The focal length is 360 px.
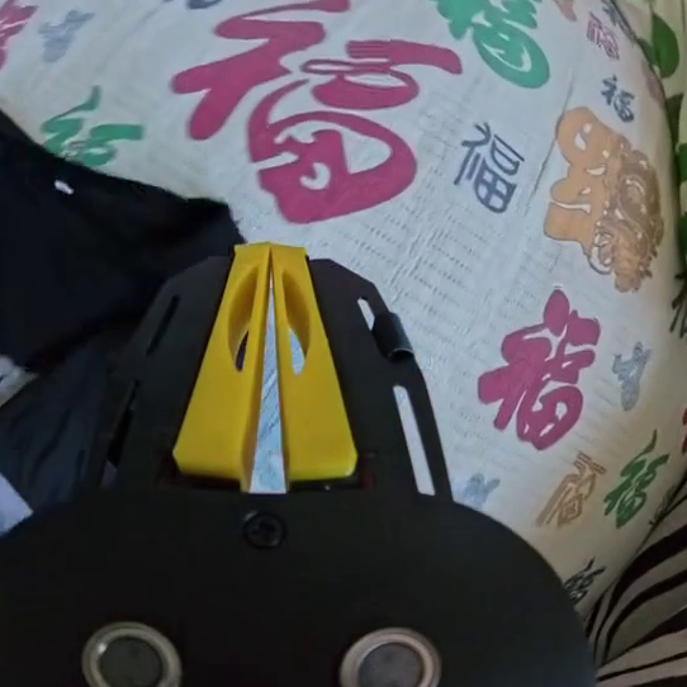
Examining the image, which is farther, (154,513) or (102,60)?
(102,60)

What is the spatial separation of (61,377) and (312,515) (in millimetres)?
238

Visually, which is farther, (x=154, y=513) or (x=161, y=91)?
(x=161, y=91)

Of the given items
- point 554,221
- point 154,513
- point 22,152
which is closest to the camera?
point 154,513

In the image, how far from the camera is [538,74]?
9.52 inches

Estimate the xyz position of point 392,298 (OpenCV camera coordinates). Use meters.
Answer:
(0.032, -0.028, 0.233)

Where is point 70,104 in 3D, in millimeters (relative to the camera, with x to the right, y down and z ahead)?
(-206, -175, 175)

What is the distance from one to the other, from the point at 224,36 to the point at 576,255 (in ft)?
1.086

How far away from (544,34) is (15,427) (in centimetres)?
58.5

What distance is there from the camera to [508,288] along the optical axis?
25.1 cm

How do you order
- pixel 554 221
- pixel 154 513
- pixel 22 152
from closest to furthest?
pixel 154 513
pixel 22 152
pixel 554 221

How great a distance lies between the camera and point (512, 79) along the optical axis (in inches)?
9.29

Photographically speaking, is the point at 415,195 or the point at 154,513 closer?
the point at 154,513

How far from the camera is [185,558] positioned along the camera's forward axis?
0.046 metres

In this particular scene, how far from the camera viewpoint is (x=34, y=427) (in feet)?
0.658

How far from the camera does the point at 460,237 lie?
238 mm

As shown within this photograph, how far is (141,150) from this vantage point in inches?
7.53

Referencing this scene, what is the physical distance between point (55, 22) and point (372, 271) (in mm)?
367

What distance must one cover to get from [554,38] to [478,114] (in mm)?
165

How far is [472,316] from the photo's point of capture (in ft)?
0.811

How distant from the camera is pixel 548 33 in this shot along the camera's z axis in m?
0.241

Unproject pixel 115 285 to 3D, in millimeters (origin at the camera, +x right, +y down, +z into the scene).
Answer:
(-147, -32, 199)
